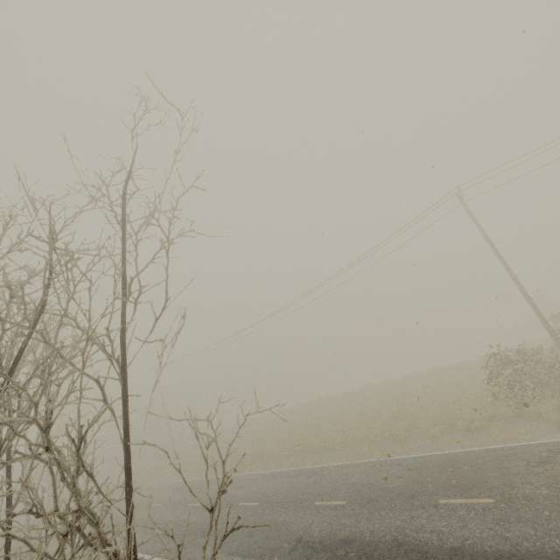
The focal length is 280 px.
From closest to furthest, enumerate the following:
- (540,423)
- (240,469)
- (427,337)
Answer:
(540,423) < (240,469) < (427,337)

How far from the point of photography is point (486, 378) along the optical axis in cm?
1445

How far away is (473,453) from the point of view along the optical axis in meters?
10.6

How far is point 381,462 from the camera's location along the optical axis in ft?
42.3

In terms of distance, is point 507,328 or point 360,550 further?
point 507,328

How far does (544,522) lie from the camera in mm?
6480

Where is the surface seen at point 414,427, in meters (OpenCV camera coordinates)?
(7.57, 8.31, 15.78)

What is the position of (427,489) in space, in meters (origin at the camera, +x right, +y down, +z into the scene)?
(4.94, 7.03, 9.39)

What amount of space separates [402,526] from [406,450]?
611 centimetres

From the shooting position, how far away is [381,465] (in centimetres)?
1259

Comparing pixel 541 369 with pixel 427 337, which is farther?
pixel 427 337

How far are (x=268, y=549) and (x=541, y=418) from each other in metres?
12.0

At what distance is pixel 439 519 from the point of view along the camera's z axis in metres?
7.85

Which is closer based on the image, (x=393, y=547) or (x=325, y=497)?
(x=393, y=547)

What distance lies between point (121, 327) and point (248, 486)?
1605cm

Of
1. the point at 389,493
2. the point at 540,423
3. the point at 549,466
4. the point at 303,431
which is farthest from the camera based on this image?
the point at 303,431

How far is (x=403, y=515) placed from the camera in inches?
337

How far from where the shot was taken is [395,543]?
25.0 feet

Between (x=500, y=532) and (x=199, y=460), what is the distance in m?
26.6

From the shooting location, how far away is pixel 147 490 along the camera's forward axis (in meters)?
24.8
